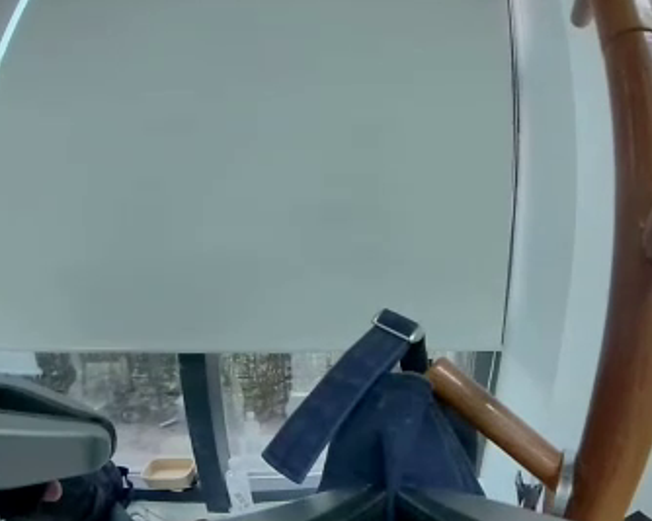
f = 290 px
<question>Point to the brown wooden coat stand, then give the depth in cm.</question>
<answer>(639, 301), 7.0 cm</answer>
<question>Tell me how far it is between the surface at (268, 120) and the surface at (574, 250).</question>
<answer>approximately 82.2 cm</answer>
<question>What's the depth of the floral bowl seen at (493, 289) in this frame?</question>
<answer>floral bowl not found</answer>
